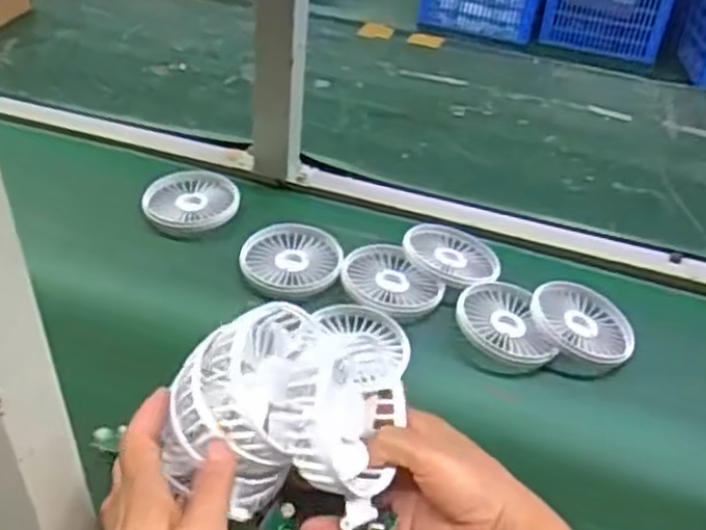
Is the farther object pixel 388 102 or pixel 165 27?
pixel 165 27

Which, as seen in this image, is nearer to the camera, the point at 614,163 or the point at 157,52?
the point at 614,163

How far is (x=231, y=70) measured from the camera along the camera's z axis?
0.92 metres

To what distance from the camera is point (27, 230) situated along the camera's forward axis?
2.175 ft

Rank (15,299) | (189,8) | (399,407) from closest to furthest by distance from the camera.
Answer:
(15,299), (399,407), (189,8)

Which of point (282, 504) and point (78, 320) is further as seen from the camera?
point (78, 320)

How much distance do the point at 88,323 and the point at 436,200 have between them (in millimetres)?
352

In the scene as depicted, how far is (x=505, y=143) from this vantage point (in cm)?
83.5

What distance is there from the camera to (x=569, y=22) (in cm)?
245.4

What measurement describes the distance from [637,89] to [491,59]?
0.610ft

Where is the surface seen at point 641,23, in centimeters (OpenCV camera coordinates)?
(88.4, -74.1, 238.2)

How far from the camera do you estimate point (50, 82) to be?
876 millimetres

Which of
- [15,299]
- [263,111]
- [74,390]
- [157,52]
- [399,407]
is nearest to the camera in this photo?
[15,299]

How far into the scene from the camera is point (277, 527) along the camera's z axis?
472 millimetres

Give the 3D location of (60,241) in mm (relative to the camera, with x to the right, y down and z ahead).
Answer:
(-255, -20, 676)

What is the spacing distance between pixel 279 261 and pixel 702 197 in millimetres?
427

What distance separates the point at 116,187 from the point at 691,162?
0.59 meters

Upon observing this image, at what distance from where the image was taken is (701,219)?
2.445 feet

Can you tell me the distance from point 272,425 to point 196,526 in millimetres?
83

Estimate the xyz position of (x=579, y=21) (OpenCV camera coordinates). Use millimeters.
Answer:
(714, -766, 2442)

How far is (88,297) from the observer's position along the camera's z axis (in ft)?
2.13

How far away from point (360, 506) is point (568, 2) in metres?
2.34

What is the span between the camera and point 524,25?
8.205 feet
